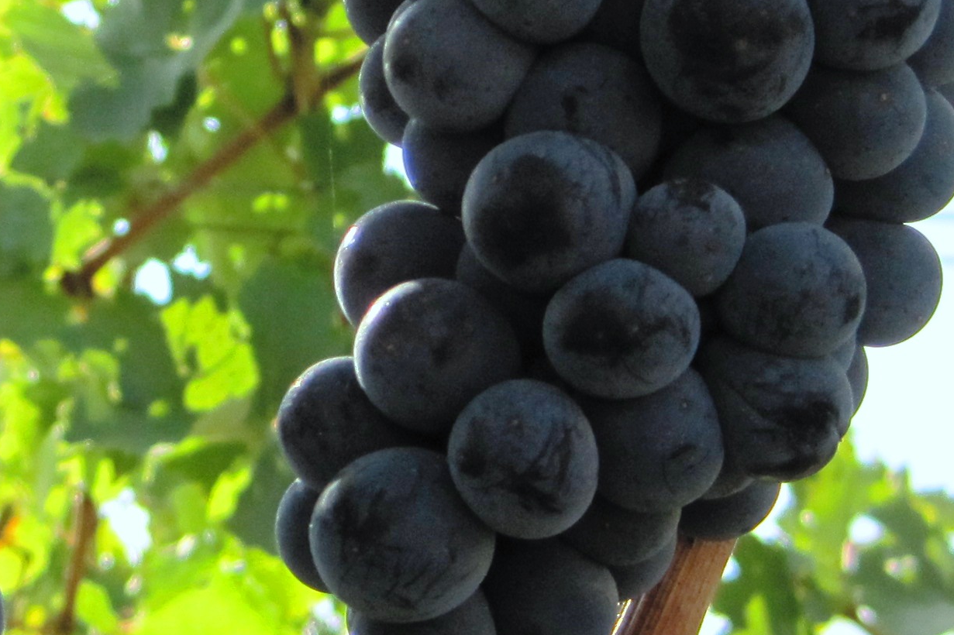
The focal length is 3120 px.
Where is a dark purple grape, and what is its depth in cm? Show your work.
Pixel: (525, 458)
Edge pixels: (494, 385), (553, 535)
Apparent size = √((553 - 494)² + (535 - 385)²) = 161 px
Actual size ≈ 1.6 cm
Distance = focal length · actual size / apparent size = 3120 · 1.6 / 161 = 31.0 cm
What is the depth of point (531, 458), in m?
0.314
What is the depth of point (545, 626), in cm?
32.2
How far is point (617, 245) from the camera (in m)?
0.327
